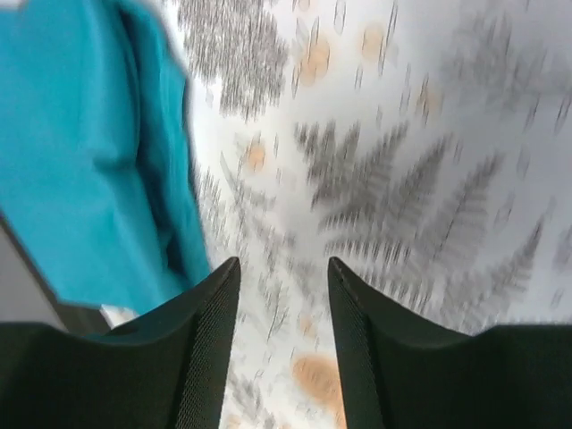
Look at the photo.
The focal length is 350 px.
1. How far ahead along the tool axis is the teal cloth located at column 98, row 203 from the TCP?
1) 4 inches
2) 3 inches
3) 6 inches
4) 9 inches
2)
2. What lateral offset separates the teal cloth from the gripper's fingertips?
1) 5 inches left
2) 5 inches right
1)
